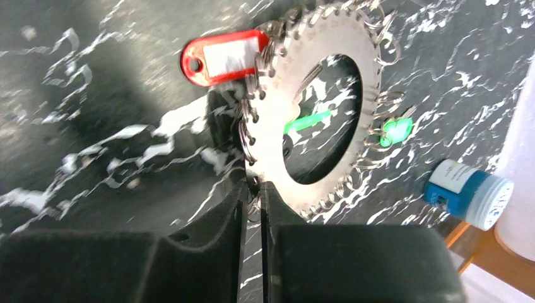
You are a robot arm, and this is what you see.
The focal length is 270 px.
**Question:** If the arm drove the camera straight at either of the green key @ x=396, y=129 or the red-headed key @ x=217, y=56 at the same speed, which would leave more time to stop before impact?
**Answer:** The green key.

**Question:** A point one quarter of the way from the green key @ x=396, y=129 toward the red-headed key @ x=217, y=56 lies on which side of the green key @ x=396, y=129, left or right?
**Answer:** Left.

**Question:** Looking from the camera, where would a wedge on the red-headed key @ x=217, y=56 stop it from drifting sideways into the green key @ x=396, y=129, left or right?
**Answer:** Right.

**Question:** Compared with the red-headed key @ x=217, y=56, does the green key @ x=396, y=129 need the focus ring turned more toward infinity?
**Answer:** Yes.

